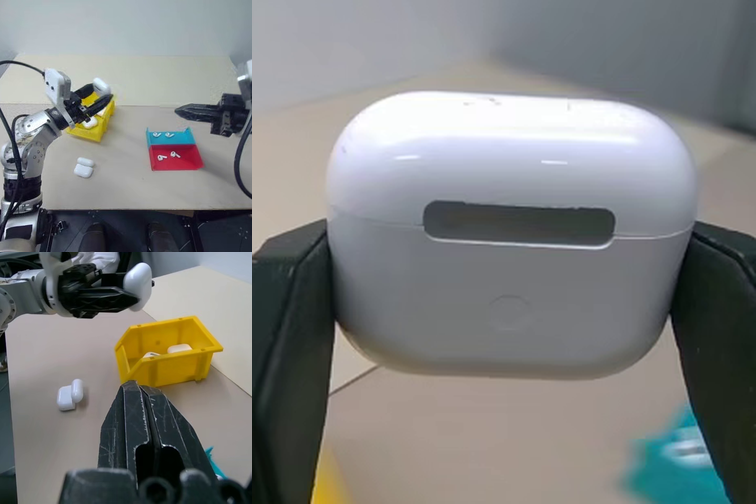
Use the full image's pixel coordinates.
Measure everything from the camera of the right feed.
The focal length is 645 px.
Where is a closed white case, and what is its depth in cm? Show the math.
Position in the image: (509, 231)
Endpoints: (328, 228), (685, 241)
Size in the image = sqrt((685 - 328)^2 + (241 - 228)^2) = 357 px
Real size: about 4.7 cm
Depth = focal length * real size / size in the image = 645 * 4.7 / 357 = 8.5 cm
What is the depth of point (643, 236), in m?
0.081
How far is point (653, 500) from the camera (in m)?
0.285
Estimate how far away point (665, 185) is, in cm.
7.9
